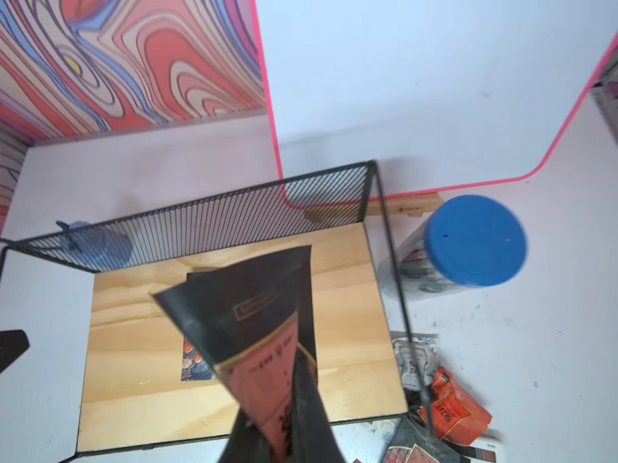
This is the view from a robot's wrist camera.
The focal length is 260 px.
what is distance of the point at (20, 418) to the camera ~14.4 inches
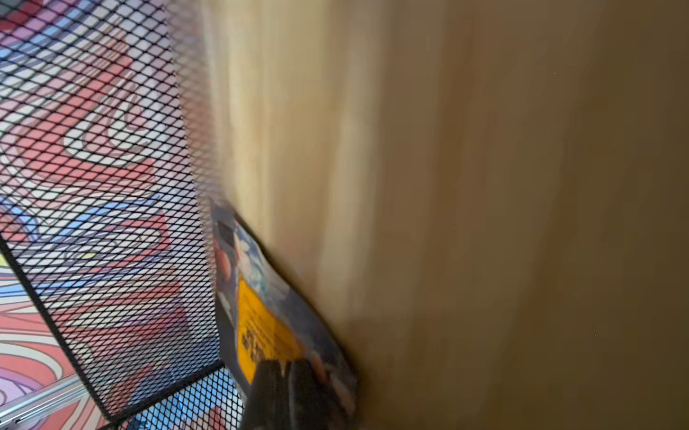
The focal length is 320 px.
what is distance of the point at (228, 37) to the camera ~3.0 inches
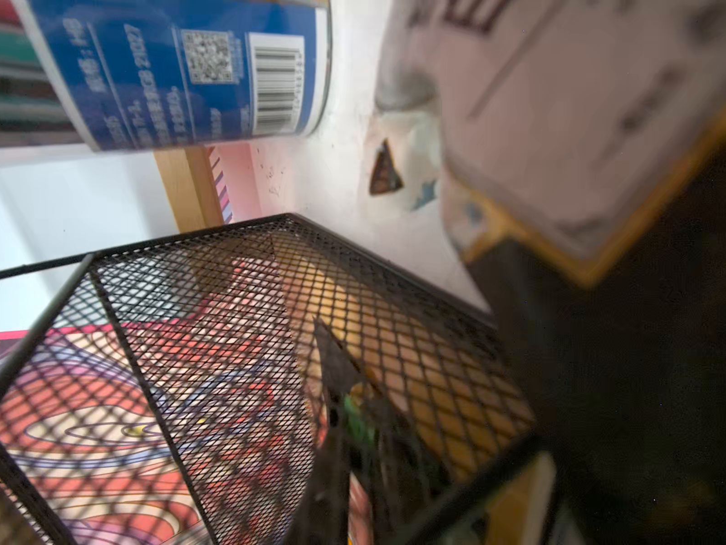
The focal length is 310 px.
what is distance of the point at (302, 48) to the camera ~3.6 inches
